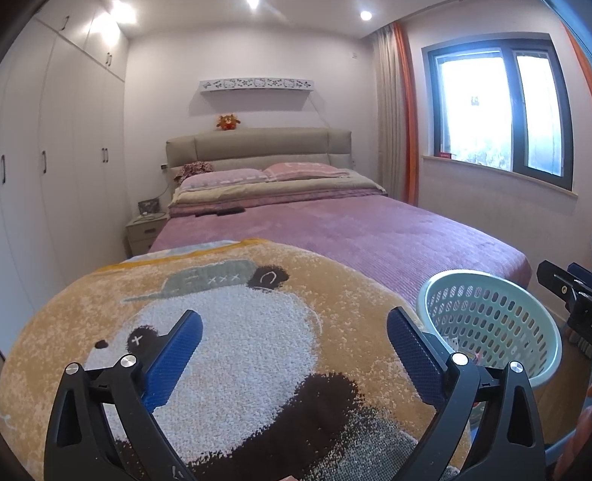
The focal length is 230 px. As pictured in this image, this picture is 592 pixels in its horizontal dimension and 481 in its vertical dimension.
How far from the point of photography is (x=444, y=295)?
0.342 m

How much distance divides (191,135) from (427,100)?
2.384 m

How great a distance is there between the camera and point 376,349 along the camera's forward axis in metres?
0.190

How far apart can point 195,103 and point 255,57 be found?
79.3cm

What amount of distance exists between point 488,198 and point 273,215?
1.728 metres

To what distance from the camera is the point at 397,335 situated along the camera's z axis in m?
0.092

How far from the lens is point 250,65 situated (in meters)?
1.870

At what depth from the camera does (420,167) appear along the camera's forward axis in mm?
2107

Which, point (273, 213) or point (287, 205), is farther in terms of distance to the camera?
point (287, 205)

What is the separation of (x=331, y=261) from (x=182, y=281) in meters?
0.222

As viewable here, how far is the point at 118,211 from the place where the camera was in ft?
5.423

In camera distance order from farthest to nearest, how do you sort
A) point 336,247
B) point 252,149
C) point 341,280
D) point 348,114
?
1. point 348,114
2. point 252,149
3. point 336,247
4. point 341,280

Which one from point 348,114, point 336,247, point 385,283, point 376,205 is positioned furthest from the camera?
point 348,114

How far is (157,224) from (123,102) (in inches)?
55.06

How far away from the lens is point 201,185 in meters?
1.559

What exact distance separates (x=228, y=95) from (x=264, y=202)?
1322mm

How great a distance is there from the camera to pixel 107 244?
4.596 feet

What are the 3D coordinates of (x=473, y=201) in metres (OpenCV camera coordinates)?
(1.532, -0.347, 1.564)

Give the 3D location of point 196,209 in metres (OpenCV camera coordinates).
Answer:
(-0.663, -0.208, 1.440)

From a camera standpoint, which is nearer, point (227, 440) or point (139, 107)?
point (227, 440)

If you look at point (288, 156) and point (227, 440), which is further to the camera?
point (288, 156)

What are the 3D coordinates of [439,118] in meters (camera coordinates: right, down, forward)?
(1.456, -1.250, 1.794)

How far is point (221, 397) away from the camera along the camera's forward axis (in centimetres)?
14.7
